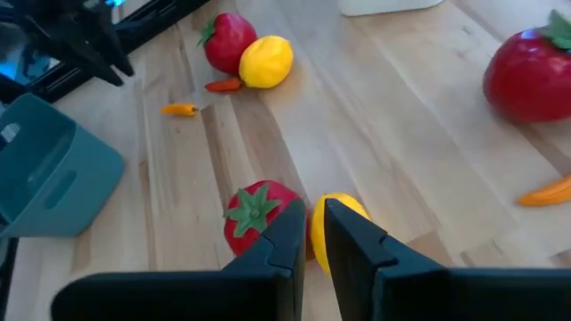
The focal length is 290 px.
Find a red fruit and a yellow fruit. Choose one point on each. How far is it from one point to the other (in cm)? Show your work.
Red fruit: pixel (228, 32), depth ~ 32.6 cm
Yellow fruit: pixel (266, 61), depth ~ 31.2 cm
Difference in the image plane ~ 5.8 cm
Depth difference = 32.6 - 31.2 = 1.4 cm
Total distance = sqrt(difference in the image plane**2 + depth difference**2) = sqrt(5.8**2 + 1.4**2) = 6.0 cm
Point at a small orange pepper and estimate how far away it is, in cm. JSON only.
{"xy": [179, 110], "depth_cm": 37.6}
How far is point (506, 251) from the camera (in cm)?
20.0
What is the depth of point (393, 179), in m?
0.249
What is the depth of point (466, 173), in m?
0.230
